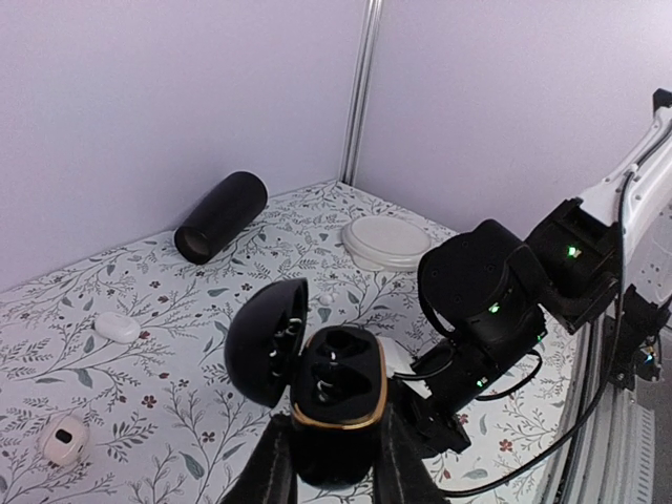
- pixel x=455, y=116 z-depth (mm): 763
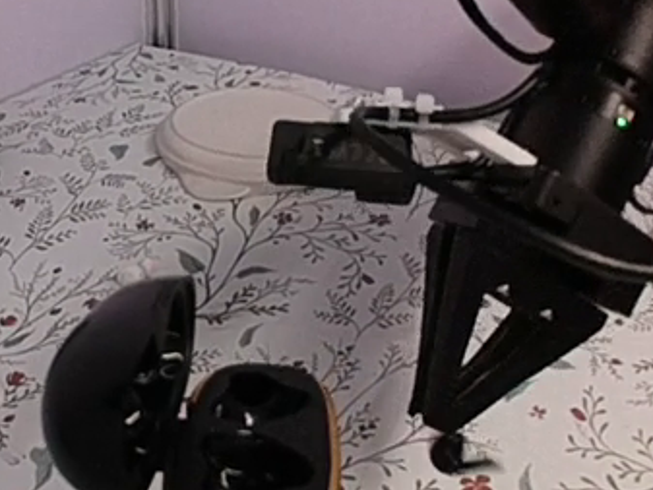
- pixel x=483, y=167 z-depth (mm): 237
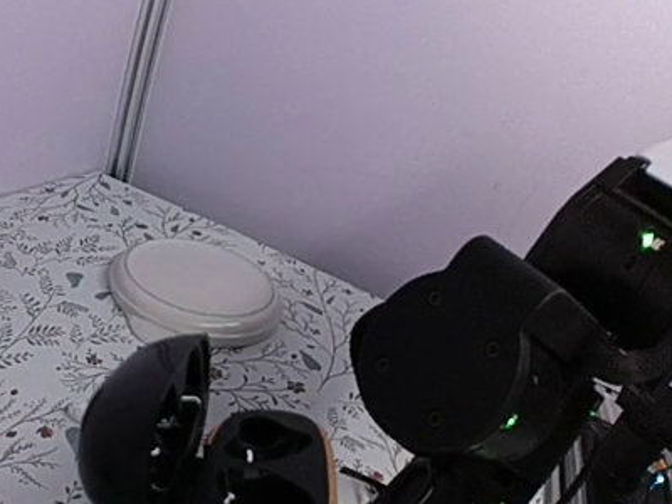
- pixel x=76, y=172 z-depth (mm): 774
